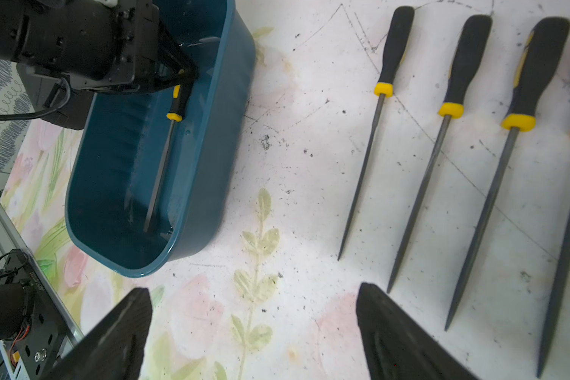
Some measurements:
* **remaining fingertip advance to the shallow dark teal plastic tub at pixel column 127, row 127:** 21.5 centimetres
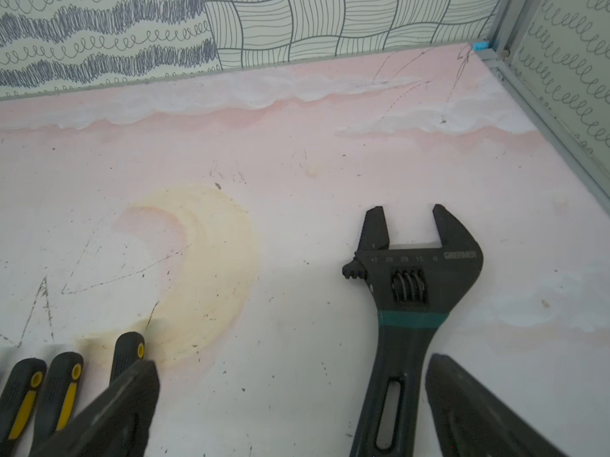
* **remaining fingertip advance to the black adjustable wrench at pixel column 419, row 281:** 8.7 centimetres
